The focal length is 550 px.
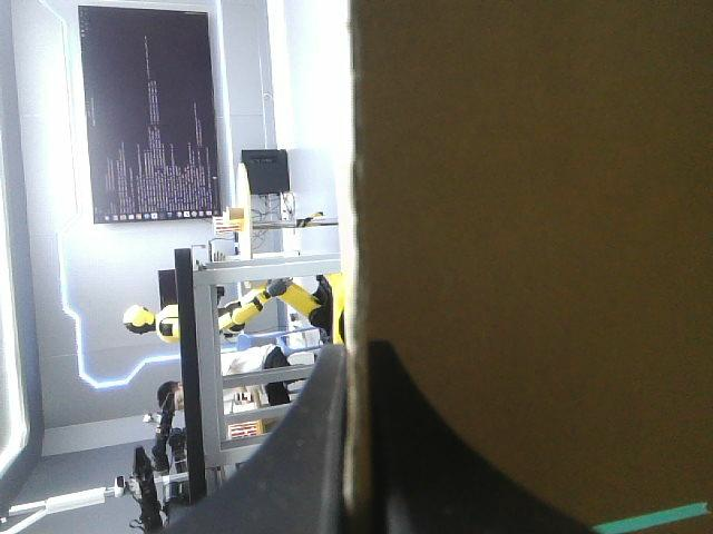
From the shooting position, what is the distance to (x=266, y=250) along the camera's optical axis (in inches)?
198.79

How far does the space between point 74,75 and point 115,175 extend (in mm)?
884

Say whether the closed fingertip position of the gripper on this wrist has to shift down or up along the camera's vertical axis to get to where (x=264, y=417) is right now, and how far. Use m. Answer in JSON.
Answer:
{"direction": "down", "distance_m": 0.768}

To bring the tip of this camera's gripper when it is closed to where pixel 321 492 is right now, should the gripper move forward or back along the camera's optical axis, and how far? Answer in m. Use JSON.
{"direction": "back", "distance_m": 0.054}

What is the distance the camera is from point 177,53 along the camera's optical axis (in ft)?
15.780

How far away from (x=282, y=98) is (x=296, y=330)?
2.103 m

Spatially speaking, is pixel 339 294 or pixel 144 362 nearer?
pixel 339 294

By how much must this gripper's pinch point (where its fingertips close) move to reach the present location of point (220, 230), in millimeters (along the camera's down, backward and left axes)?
(-91, -3443, 857)

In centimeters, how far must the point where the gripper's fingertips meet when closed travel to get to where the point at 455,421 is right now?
4.3

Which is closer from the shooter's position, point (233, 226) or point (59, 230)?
point (233, 226)

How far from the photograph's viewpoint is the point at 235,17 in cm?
490.1

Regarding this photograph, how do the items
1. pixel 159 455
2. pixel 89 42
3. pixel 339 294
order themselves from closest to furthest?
pixel 159 455 → pixel 339 294 → pixel 89 42

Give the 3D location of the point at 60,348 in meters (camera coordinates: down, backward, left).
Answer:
(0.939, -4.792, 2.510)

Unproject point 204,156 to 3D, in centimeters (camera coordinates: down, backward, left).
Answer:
(-75.1, -493.9, 132.2)

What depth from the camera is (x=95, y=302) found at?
15.834 feet

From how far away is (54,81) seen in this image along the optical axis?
464.0 cm

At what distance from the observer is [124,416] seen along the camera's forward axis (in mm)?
4967

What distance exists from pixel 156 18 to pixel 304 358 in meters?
3.149

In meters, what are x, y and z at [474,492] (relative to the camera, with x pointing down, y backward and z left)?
(0.030, -0.065, -0.014)

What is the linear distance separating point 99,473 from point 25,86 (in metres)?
3.203

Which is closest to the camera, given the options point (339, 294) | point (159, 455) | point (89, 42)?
point (159, 455)

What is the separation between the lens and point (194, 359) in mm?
1587

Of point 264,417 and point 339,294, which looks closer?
point 264,417

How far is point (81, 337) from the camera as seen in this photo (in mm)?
4824

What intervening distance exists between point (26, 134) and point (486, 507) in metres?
5.385

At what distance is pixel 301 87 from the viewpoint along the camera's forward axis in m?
4.616

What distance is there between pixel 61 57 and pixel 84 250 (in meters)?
1.630
